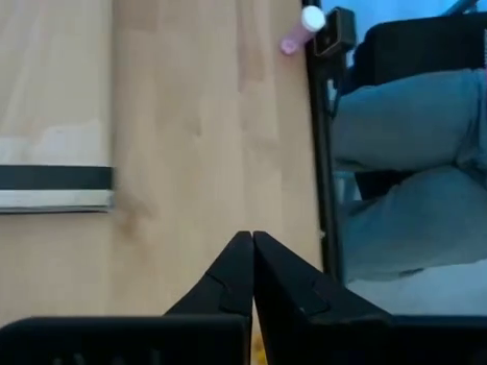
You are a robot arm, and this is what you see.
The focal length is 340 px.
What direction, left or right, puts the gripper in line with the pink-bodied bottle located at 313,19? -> Right
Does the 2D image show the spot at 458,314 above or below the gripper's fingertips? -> Below
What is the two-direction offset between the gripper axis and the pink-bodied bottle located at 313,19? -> Right 9.3 centimetres, up 10.7 centimetres
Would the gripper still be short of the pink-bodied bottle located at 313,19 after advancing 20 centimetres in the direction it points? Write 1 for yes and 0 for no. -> 1
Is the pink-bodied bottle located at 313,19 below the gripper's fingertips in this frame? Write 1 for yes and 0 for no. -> 0
